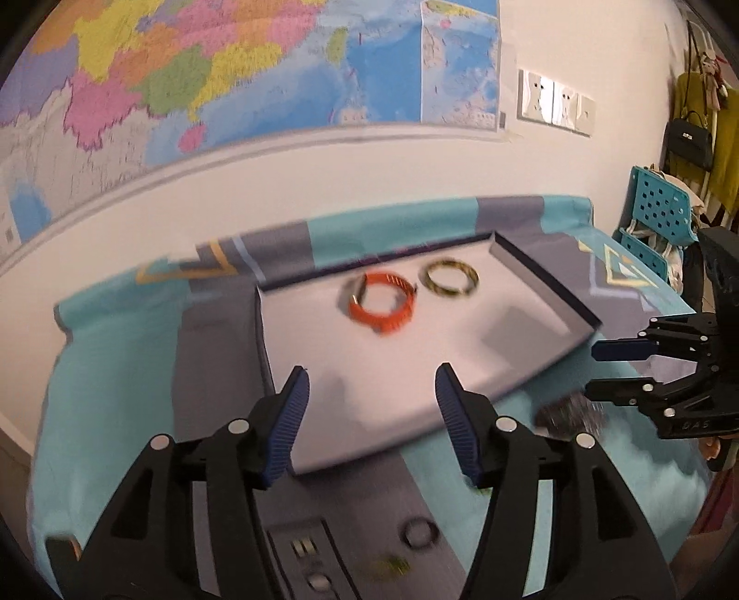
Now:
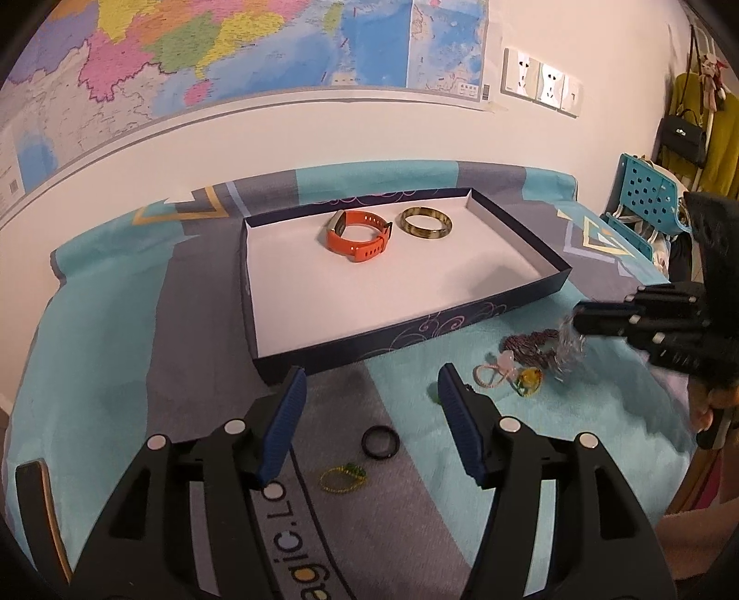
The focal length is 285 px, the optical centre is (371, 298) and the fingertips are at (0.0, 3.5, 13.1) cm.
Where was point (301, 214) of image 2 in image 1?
[318, 276]
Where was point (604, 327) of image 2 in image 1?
[621, 396]
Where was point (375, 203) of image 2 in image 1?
[396, 258]
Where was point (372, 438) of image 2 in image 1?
[411, 528]
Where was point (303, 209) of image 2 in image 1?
[320, 272]
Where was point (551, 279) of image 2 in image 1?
[583, 338]
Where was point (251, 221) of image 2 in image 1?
[263, 287]
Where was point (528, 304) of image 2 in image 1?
[559, 366]
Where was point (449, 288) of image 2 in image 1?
[482, 356]
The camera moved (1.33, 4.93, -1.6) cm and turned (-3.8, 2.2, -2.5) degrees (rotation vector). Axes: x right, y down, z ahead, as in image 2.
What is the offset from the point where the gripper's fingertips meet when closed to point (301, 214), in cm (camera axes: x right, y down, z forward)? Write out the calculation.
In image 1: (318, 276)
Lens distortion: too large to triangulate
Depth ≈ 29.7 cm
Right of the camera ≈ -7.6 cm
Down from the camera ≈ -9.2 cm
From the fingertips = (right, down, depth) − fingertips = (-7.6, -9.2, 29.7) − (0.0, 3.5, 13.1) = (-7.6, -12.7, 16.6) cm
Would closing now pinch that exact spot? no
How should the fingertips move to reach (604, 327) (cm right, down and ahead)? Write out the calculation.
In image 1: (621, 396)
Lens distortion: too large to triangulate
Depth ≈ 14.3 cm
Right of the camera ≈ 15.7 cm
Down from the camera ≈ 2.0 cm
From the fingertips = (right, down, depth) − fingertips = (15.7, 2.0, 14.3) − (0.0, 3.5, 13.1) = (15.7, -1.5, 1.2) cm
Would closing now pinch that exact spot? no
